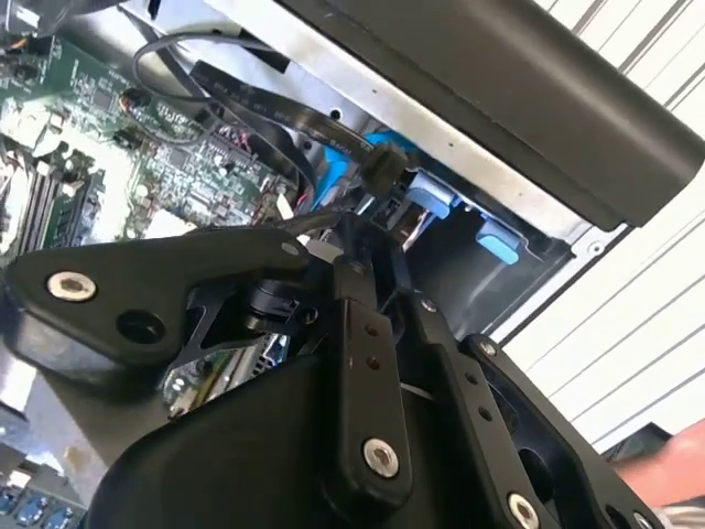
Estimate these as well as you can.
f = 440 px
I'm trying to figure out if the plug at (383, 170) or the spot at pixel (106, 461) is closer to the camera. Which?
the spot at pixel (106, 461)
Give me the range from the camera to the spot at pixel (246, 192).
about 12.3 inches
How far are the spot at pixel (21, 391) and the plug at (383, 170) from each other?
about 3.7 inches
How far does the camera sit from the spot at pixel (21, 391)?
about 2.7 inches
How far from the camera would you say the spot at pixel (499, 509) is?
about 2.5 inches
